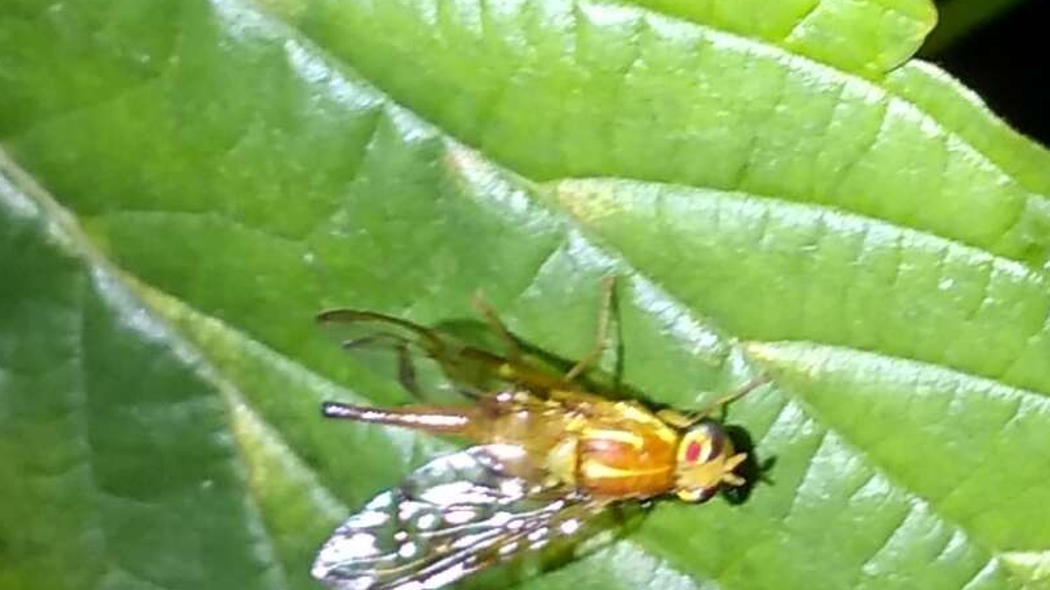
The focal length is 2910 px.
Edge to edge, the mexican fruit fly seen at <507, 459> spans 0.6cm.
The longest measurement of the mexican fruit fly seen at <507, 459> is around 1.0cm.
The camera sees the mexican fruit fly seen at <507, 459> at a depth of 7.3cm.
